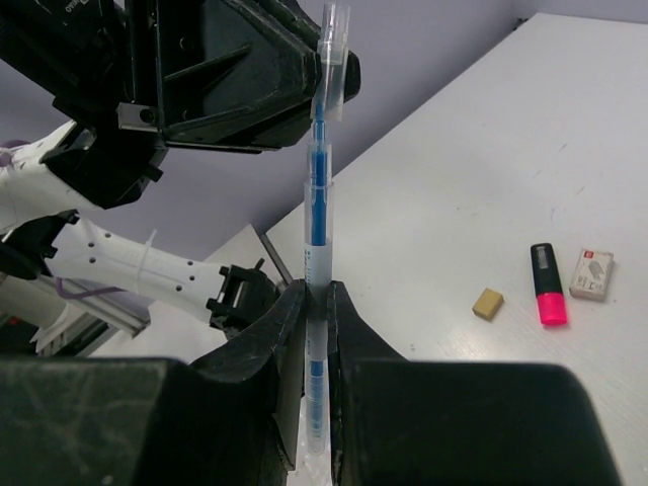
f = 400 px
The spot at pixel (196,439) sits 4 centimetres from the camera.
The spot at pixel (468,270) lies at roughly 52 centimetres from the camera.
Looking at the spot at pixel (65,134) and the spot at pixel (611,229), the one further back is the spot at pixel (611,229).
